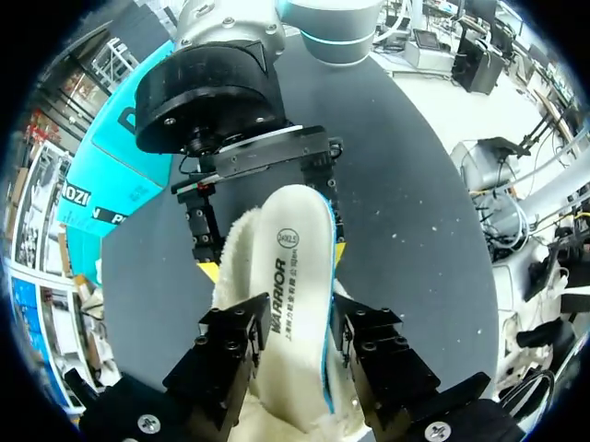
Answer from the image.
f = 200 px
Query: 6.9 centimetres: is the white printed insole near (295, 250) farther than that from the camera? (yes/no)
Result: Yes
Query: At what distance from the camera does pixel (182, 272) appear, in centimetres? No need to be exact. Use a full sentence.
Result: Pixel (182, 272) has a depth from the camera of 19 centimetres.
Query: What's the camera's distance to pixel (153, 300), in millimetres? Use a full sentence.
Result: Pixel (153, 300) has a depth from the camera of 191 millimetres.
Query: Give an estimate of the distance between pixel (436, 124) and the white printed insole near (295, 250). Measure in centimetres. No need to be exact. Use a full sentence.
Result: Taking depth into account, pixel (436, 124) and the white printed insole near (295, 250) are 144 centimetres apart.
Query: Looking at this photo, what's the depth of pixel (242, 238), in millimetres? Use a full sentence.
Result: Relative to the camera, pixel (242, 238) sits at a depth of 142 millimetres.
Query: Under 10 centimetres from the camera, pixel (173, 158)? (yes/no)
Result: No
